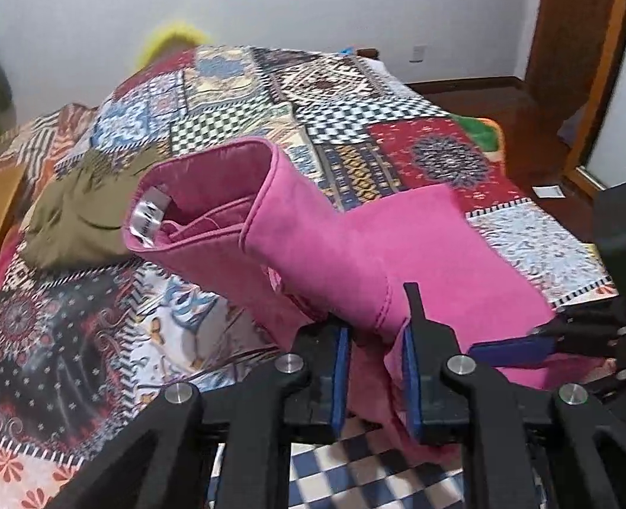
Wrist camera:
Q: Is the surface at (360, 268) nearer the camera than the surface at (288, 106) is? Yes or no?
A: Yes
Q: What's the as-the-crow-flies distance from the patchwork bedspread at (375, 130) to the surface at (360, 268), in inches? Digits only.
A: 17.9
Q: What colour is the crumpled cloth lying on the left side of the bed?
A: Olive or brownish green
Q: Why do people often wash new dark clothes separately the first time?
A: The dye can bleed onto other clothes
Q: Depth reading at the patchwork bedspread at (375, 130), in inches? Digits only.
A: 20.0
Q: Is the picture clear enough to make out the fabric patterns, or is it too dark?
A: It's bright enough and clear enough to make out the patterns, though the image is a little soft.
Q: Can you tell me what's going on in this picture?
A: Black robotic grippers are handling a pink piece of fabric above a bed covered with a colourful patchwork spread.
